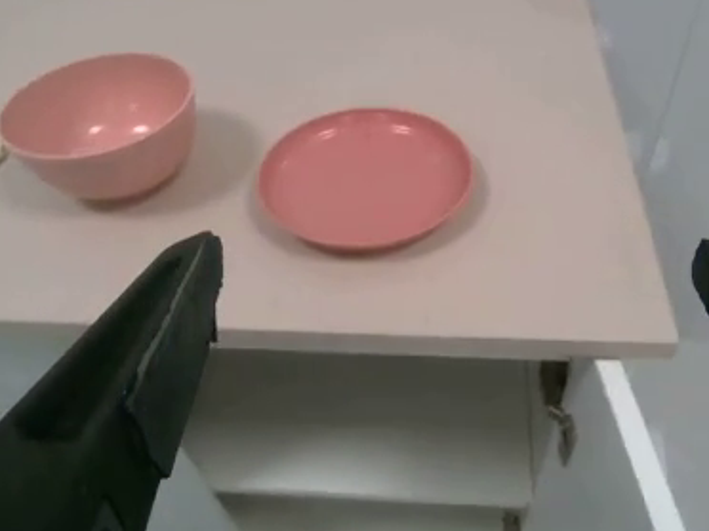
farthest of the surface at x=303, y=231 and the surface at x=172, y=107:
The surface at x=172, y=107.
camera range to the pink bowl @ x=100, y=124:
57.1 cm.
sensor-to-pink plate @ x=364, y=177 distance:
52.9 cm.
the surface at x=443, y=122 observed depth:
57.7 cm.
